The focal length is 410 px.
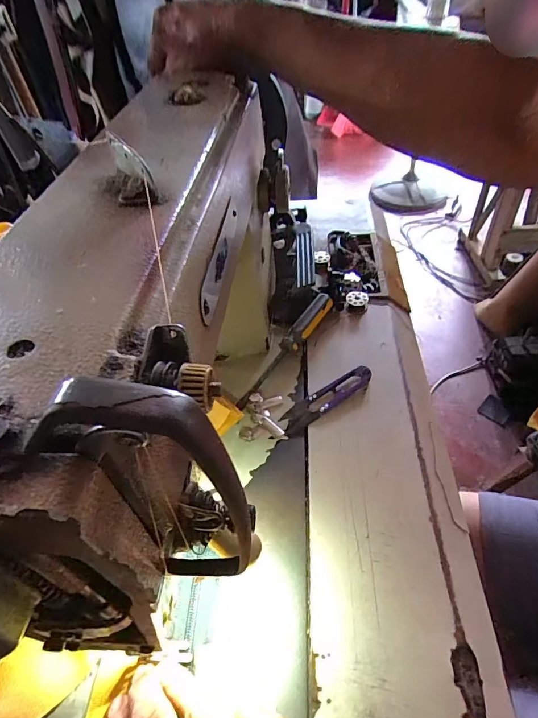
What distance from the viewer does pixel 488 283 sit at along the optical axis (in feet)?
5.746

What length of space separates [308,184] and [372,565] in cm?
128.0

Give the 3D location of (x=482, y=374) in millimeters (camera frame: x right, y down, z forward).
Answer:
(752, 60, 1416)

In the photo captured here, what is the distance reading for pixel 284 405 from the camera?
382 millimetres

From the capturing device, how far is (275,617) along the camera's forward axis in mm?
252

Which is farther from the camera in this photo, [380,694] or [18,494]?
[380,694]

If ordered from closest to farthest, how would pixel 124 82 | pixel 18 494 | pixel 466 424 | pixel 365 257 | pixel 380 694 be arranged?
pixel 18 494, pixel 380 694, pixel 365 257, pixel 124 82, pixel 466 424

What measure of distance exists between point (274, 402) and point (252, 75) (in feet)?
0.965

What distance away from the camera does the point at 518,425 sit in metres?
1.224

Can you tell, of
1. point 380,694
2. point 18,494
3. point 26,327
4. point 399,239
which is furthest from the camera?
point 399,239

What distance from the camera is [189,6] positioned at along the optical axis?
36.1 centimetres

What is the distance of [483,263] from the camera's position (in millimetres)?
1854

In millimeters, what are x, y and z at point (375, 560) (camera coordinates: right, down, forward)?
(74, 141, 272)

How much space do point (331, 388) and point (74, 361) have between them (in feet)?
0.962

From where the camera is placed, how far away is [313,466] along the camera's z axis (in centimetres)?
32.9

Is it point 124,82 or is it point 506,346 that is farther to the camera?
point 506,346

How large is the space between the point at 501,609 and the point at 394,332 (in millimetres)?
313

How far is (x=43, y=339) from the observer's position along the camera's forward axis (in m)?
0.123

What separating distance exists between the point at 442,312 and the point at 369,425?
1.511 metres

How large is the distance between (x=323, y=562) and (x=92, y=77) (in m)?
0.898

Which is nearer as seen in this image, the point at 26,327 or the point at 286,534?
the point at 26,327

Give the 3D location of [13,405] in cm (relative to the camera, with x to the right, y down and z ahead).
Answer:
(-6.5, 1.2, 10.5)

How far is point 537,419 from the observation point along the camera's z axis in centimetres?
70.6
